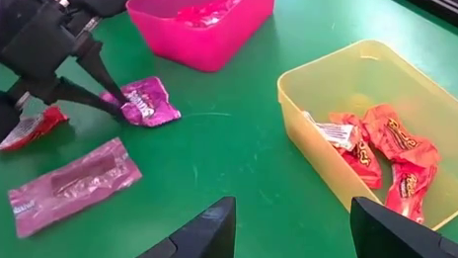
how far ahead of the gripper tips is the red-orange packet at pixel (29,129) along its axis
Answer in centimetres.
22.9
Does the red-orange packet at pixel (29,129) lie left or right of the jaws?
left
